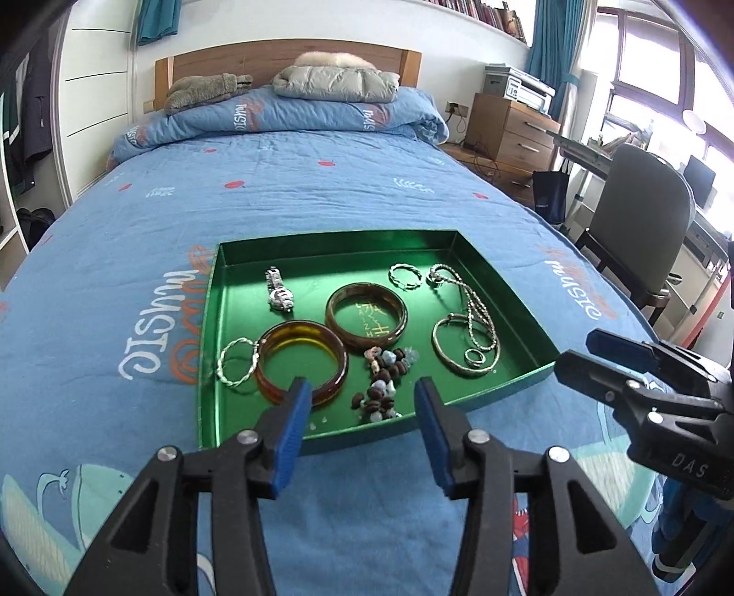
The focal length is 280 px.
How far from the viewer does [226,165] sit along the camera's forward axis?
588mm

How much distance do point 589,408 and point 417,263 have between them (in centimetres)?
26.5

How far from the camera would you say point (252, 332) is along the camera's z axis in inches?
9.18

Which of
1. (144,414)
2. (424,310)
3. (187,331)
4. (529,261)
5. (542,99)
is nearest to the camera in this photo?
(144,414)

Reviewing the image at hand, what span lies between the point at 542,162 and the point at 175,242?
204.3cm

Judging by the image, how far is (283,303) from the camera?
0.249 meters

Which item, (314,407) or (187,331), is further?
(187,331)

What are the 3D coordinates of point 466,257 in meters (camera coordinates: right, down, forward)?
(0.132, -0.066, 0.340)

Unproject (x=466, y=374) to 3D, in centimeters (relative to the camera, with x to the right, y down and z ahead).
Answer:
(8.9, 5.7, 22.9)

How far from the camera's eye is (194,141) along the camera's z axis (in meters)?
0.837

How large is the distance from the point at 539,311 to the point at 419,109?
118.0cm

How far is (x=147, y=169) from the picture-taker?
23.48 inches

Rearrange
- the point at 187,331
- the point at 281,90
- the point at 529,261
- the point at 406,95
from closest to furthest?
1. the point at 187,331
2. the point at 529,261
3. the point at 281,90
4. the point at 406,95

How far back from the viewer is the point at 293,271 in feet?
0.968

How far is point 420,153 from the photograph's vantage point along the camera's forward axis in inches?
35.73

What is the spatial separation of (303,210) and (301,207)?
0.015m

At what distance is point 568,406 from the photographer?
0.211 metres

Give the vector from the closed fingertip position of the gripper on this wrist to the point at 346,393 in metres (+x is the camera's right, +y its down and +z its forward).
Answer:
(-0.012, 0.029, 0.075)

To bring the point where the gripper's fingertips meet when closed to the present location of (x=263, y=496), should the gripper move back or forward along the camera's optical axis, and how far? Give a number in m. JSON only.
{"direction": "back", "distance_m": 0.069}

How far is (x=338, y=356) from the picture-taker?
0.215 meters

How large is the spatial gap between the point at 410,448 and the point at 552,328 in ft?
0.778

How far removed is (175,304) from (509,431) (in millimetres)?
333

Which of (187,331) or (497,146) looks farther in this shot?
(497,146)

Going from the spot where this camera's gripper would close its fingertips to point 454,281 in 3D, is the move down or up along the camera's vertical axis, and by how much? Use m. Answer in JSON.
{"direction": "up", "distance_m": 0.065}

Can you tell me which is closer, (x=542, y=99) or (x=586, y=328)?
(x=586, y=328)

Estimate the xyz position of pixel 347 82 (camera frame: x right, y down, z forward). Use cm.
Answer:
(-6.4, -94.8, 89.9)

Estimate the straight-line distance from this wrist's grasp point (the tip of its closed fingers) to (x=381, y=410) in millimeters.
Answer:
62
